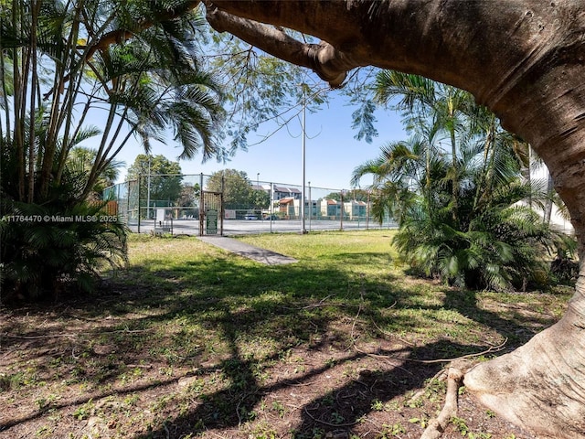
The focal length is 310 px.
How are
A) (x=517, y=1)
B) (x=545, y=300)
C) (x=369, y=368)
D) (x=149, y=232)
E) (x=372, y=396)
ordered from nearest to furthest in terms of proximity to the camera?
(x=517, y=1), (x=372, y=396), (x=369, y=368), (x=545, y=300), (x=149, y=232)

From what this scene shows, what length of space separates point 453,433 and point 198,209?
1318cm

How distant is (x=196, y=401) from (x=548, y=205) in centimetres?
809

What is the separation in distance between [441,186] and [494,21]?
5164 mm

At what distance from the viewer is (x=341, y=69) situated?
2084mm

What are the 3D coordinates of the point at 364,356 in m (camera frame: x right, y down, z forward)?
(0.62, 1.18, 2.68)

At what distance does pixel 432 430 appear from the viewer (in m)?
1.67

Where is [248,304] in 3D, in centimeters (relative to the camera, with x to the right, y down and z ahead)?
(-60, 114, 421)

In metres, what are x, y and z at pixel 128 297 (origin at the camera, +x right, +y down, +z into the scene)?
(-2.34, 1.12, 4.45)

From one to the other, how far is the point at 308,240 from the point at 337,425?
11974 mm

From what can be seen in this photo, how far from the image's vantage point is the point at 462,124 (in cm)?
535

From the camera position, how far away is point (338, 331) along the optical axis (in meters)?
3.26

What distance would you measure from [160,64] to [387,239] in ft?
42.1

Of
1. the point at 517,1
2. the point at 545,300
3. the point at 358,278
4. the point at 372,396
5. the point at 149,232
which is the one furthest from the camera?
the point at 149,232

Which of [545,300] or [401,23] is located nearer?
[401,23]

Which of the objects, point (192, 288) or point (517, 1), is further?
point (192, 288)

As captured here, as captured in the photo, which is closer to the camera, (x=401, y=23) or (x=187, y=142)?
(x=401, y=23)

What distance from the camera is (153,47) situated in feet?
14.5

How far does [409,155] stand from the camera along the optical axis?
5.86 meters

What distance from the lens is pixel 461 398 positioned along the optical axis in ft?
6.42

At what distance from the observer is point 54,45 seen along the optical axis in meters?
3.93

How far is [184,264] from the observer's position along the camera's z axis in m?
7.19

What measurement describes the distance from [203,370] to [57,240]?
8.58 feet
